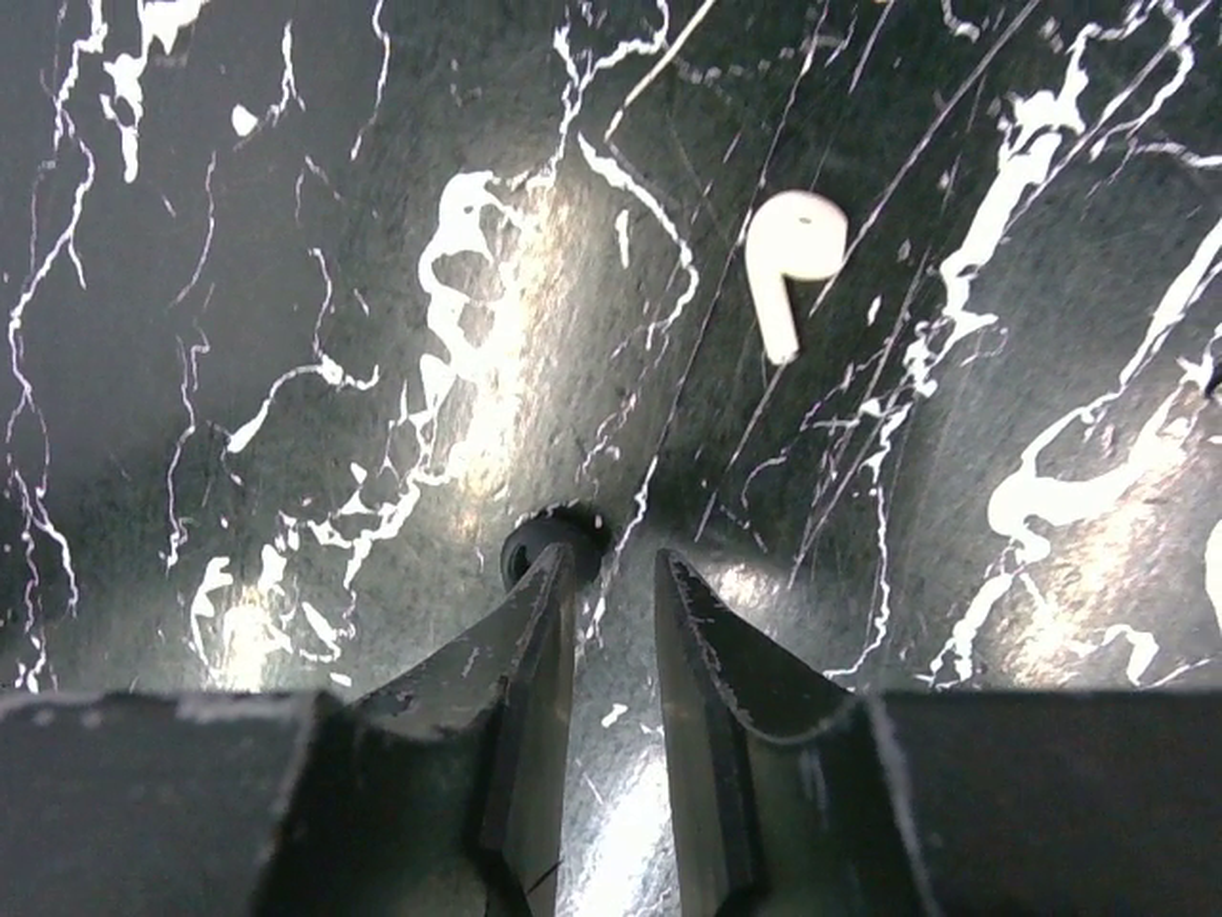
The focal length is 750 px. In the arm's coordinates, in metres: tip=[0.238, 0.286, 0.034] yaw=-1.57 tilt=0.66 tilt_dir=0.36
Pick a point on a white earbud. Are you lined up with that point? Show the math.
White earbud: at (799, 230)
Going straight down, the gripper lands at: (638, 526)
Gap right in the picture ≈ 0.033 m
Gap up in the picture ≈ 0.063 m
Picture right, in the arm's axes = (cos(yaw), sin(yaw)) = (cos(-1.57), sin(-1.57)) = (0.001, -1.000)
Picture up, in the arm's axes = (-sin(yaw), cos(yaw)) = (1.000, 0.001)
Move = gap right * picture right + gap up * picture up = 0.033 * (0.001, -1.000) + 0.063 * (1.000, 0.001) = (0.063, -0.033) m
Target = tip + move = (0.238, 0.286) + (0.063, -0.033) = (0.301, 0.253) m
Distance to move = sqrt(0.063^2 + (-0.033)^2) = 0.071 m
Lined up (within 0.02 m)? 0.071 >= 0.02, so no
